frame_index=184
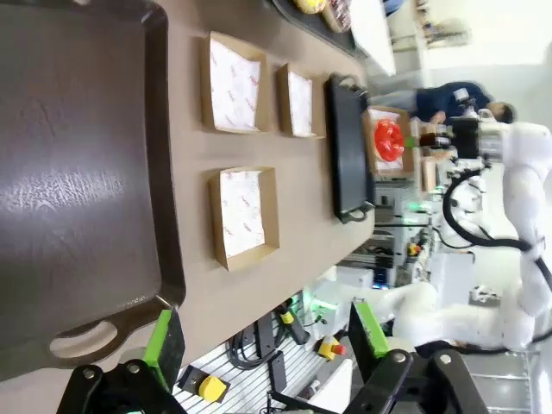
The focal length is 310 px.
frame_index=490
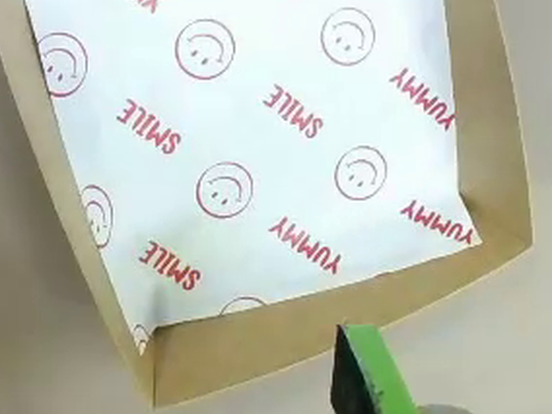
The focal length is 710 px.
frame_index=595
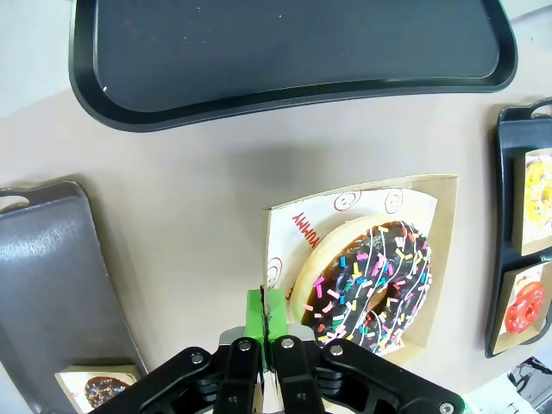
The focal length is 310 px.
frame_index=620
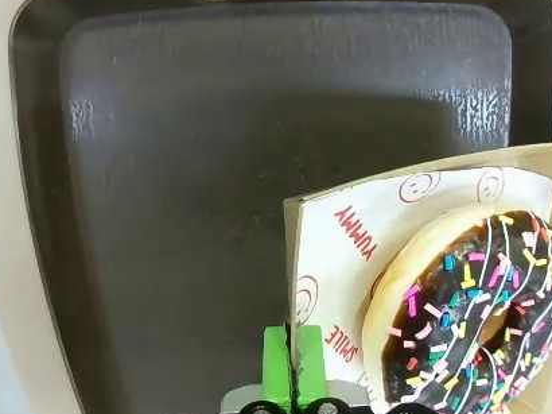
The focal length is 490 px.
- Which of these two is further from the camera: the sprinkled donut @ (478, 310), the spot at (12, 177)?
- the spot at (12, 177)
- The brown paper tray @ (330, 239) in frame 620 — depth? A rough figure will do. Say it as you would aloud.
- fourteen centimetres
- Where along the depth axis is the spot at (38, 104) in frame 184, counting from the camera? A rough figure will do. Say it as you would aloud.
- twenty-three centimetres
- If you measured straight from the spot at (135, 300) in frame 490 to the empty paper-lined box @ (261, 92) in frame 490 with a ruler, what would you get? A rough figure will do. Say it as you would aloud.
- seven centimetres
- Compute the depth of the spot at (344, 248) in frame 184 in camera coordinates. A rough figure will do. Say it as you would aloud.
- eighty-five centimetres
